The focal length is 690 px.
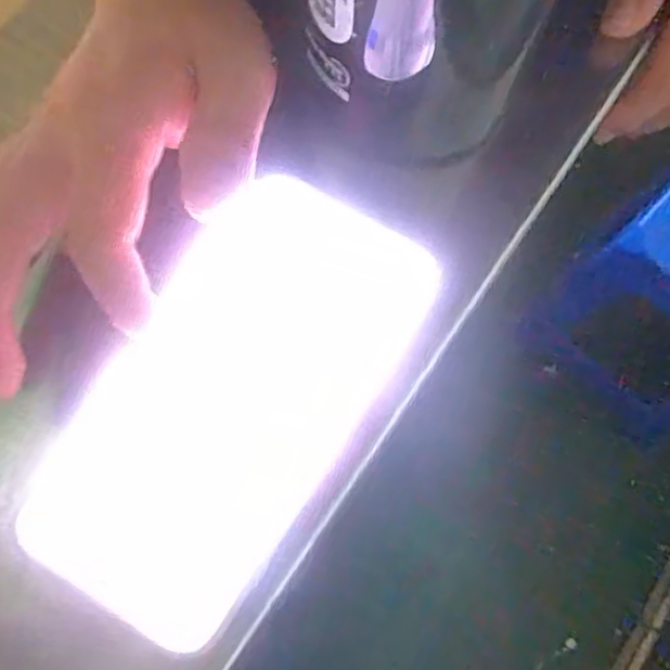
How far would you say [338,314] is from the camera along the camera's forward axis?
27.3 centimetres

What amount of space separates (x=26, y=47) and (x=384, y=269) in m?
0.211

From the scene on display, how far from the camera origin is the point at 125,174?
219mm

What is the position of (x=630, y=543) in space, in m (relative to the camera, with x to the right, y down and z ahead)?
(0.559, 0.395, 1.320)

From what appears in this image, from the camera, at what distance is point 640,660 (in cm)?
121.8

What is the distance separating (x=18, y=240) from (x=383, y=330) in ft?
0.438

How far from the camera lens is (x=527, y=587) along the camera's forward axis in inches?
52.96

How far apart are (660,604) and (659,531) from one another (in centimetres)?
13.0

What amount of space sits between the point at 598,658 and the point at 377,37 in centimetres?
130.3

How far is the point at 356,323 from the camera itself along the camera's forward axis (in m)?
0.273

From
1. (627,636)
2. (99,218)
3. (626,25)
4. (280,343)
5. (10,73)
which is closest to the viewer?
(99,218)

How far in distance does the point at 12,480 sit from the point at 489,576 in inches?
49.90

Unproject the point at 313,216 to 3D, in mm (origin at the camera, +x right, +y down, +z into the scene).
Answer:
(-8, -48, 278)

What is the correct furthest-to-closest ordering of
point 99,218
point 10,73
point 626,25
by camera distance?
point 10,73 → point 626,25 → point 99,218

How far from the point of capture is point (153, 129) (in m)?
0.221

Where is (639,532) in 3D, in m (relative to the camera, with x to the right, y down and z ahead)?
(0.577, 0.375, 1.323)

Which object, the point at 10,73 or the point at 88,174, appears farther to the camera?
the point at 10,73

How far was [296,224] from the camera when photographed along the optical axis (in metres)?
0.276

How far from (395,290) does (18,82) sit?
0.210m

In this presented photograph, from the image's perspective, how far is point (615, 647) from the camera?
1.250 metres

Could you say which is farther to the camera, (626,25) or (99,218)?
(626,25)

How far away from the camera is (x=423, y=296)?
27.7 centimetres

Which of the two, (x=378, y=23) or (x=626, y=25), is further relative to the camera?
(x=626, y=25)
